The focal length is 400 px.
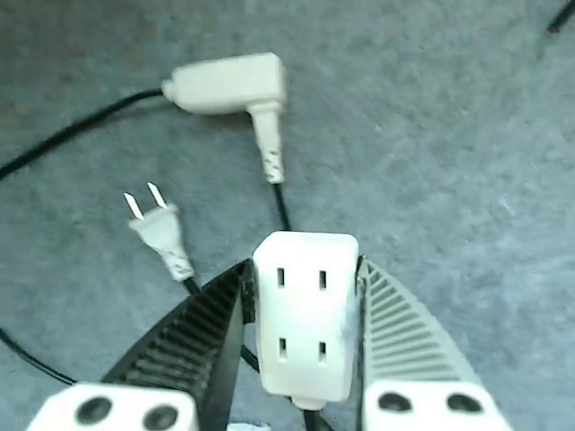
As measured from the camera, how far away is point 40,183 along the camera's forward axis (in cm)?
22.3

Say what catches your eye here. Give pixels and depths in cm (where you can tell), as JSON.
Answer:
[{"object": "black cord", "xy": [306, 420]}, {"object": "white outlet block", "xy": [306, 327], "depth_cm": 13.1}, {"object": "loose two-prong plug", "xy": [154, 226], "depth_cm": 20.8}, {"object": "carpet", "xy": [468, 135], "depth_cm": 19.7}, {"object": "angled plug", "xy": [231, 83], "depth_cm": 18.4}]

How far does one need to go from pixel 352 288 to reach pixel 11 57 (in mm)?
224

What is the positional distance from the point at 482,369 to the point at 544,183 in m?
0.097

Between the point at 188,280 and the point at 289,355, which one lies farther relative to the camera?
the point at 188,280

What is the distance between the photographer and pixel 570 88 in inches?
7.51

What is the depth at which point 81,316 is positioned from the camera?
22.6 centimetres

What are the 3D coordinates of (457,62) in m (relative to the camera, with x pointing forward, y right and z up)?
(0.196, 0.082, 0.074)

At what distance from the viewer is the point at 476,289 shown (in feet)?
0.665

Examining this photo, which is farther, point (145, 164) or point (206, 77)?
point (145, 164)

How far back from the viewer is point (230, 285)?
0.404ft

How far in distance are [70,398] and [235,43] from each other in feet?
0.591

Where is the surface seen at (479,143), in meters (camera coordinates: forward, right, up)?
(0.197, 0.093, 0.036)

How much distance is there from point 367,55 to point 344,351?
0.143 metres

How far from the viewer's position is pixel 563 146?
193 millimetres

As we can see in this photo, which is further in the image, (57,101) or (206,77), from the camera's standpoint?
(57,101)

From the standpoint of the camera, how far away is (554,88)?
0.192m

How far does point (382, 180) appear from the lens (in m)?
0.203
